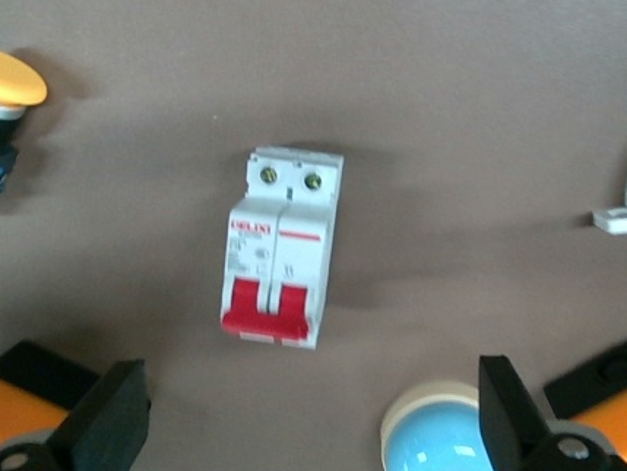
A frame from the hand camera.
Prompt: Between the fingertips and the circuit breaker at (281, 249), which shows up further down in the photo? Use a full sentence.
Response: The fingertips are further down in the photo.

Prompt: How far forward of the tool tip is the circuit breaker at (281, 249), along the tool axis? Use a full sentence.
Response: The circuit breaker at (281, 249) lies ahead of the gripper tips, along the gripper axis, by 0.043 metres.

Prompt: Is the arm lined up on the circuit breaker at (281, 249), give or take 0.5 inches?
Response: no

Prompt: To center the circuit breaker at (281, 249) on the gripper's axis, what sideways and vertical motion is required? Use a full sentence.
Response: The alignment correction needed for the circuit breaker at (281, 249) in the gripper's frame is 0.013 metres left and 0.023 metres up.

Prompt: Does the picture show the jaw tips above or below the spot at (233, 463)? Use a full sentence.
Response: The jaw tips appear above the spot at (233, 463) in the picture.

